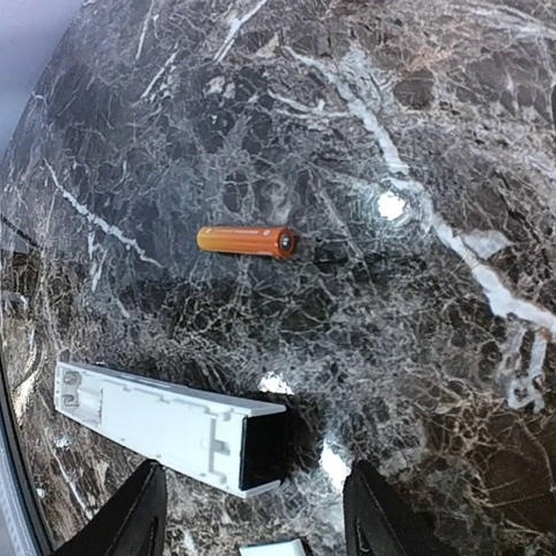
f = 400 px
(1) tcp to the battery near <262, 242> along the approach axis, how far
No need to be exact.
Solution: Around 7 centimeters.
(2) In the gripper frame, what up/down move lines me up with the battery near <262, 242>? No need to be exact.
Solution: Up 4 centimeters.
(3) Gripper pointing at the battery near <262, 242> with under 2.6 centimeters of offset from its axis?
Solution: No.
